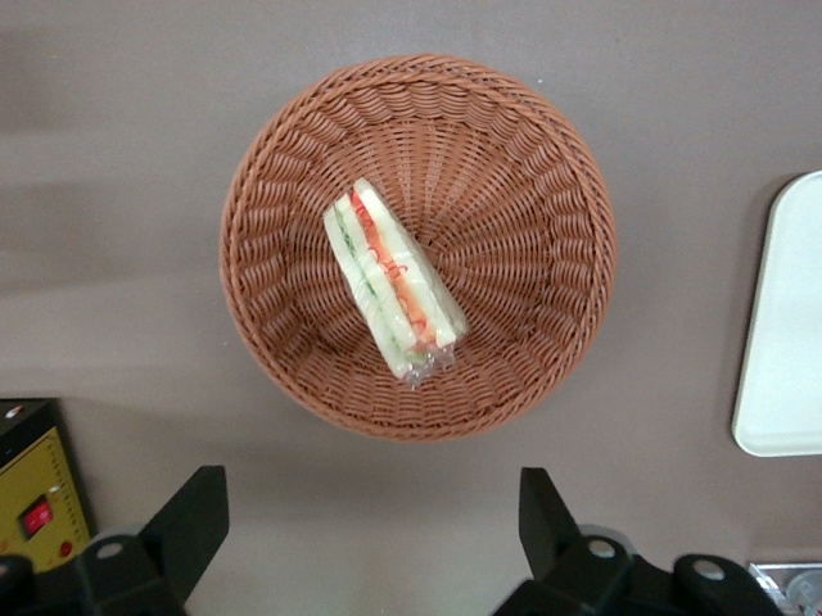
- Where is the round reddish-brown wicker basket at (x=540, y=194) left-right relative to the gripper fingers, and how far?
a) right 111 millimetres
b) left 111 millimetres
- a
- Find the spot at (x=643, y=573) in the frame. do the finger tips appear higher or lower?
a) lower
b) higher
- b
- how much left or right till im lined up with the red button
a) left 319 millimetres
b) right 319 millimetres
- a
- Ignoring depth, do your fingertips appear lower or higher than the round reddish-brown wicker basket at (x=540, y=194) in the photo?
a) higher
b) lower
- b
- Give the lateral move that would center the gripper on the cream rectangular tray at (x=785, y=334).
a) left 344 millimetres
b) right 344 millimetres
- b
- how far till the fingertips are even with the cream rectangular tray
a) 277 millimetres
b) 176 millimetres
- a
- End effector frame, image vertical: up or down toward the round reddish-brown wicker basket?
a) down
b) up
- b
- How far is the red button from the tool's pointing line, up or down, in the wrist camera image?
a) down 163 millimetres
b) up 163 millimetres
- a
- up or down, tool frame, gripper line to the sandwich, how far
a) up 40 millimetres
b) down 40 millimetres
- a
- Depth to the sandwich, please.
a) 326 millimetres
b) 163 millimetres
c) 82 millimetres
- a
